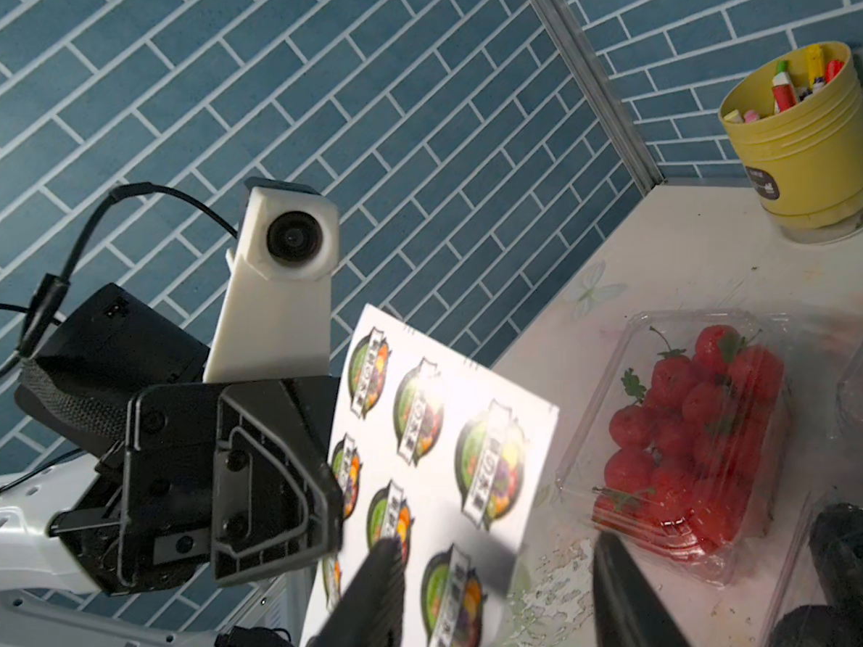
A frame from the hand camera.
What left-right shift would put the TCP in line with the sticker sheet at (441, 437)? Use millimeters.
left: 11 millimeters
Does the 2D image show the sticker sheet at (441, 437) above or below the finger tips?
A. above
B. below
A
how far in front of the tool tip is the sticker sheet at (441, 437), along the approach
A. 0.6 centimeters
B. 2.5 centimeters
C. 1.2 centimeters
B
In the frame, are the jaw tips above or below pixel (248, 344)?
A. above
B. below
B
